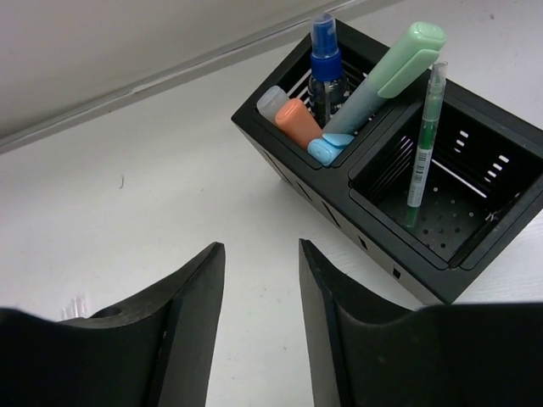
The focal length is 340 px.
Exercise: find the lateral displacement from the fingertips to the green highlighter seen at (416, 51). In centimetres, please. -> right 8.0
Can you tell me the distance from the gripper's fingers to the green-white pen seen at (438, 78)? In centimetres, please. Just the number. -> 13.9
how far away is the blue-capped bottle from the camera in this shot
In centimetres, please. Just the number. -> 24.4
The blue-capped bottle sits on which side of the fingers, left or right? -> right
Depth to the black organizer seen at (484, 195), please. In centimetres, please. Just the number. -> 25.6
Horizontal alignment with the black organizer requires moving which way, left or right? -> right
